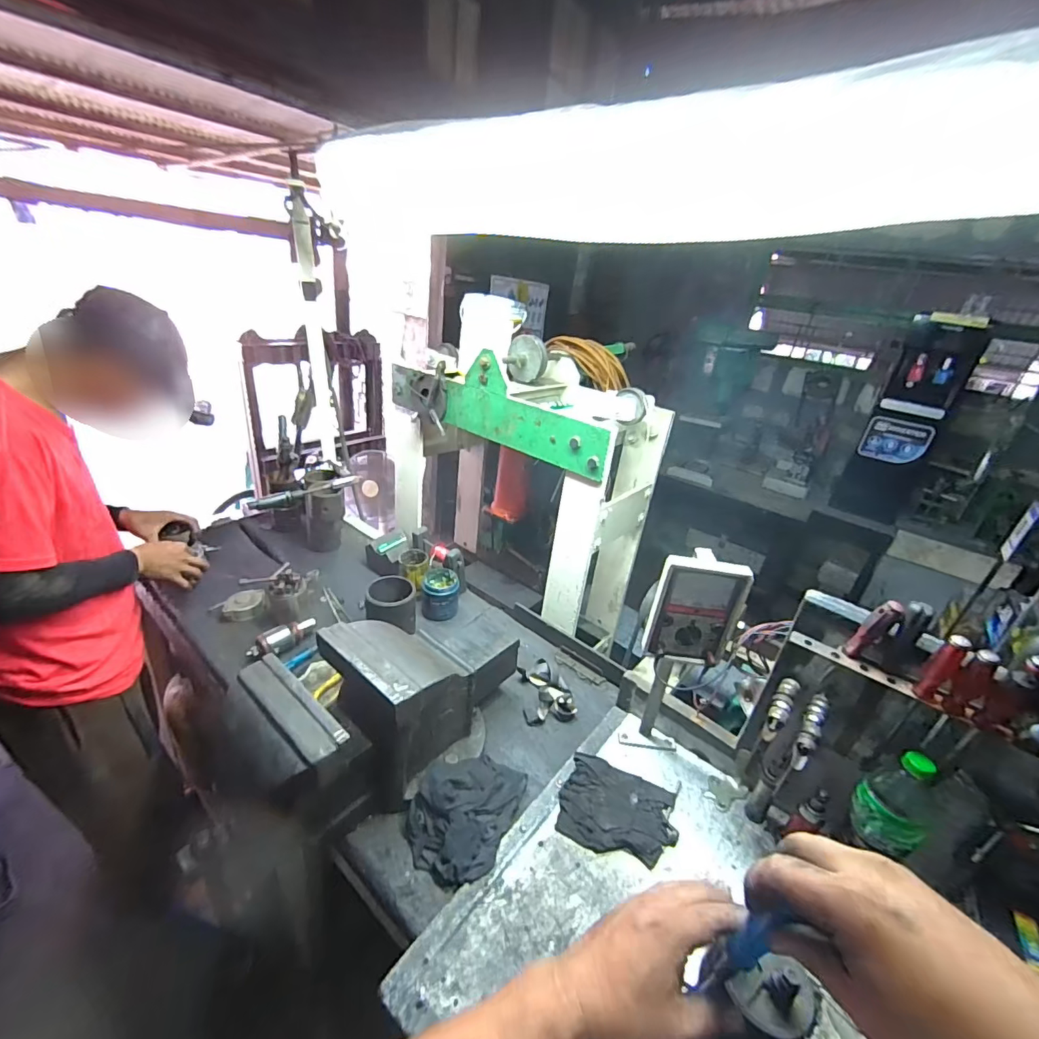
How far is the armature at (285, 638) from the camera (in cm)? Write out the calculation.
Opposite edges: (246, 654), (316, 624)
Real span ≈ 17.0 cm
Apparent span = √((316 − 246)² + (654 − 624)²) = 76 px
Focal length ≈ 470 px
Distance = focal length × real span / apparent span = 470 × 17.0 / 76 = 105.1 cm
